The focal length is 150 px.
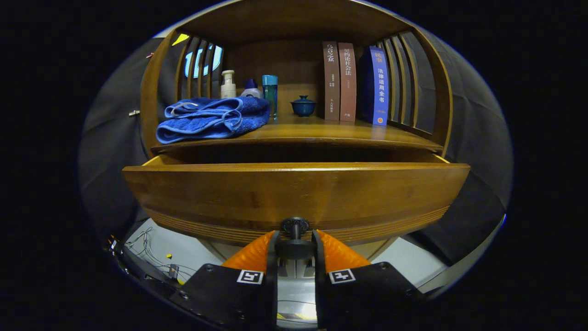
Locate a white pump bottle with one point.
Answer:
(228,84)

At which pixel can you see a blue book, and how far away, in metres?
(377, 86), 0.271 metres

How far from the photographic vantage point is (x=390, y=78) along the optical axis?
0.28 metres

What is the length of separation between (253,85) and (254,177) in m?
0.38

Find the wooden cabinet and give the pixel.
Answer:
[151,101]

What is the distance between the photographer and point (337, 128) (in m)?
0.24

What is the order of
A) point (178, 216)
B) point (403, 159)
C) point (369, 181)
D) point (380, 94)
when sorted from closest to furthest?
point (369, 181), point (178, 216), point (403, 159), point (380, 94)

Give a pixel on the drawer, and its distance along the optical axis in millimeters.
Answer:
(294, 192), 121 millimeters

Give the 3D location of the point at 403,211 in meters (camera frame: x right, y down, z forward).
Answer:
(0.120, 0.052, 0.135)

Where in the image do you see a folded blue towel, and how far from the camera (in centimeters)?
[213, 119], 17.8 centimeters

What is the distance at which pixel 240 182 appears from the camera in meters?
0.12

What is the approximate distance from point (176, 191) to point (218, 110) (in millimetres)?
147

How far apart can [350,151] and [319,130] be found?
6.7cm

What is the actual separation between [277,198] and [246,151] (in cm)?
9.3

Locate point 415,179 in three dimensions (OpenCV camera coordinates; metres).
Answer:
(0.118, 0.008, 0.117)

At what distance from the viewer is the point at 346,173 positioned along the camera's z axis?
0.11 m

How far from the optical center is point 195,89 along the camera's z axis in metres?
0.27

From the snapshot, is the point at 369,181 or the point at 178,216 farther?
the point at 178,216

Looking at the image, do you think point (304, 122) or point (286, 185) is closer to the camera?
point (286, 185)

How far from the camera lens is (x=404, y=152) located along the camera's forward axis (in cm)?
17.6

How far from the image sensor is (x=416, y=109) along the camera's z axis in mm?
228

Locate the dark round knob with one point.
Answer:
[294, 226]

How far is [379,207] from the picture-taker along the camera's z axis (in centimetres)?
13.0
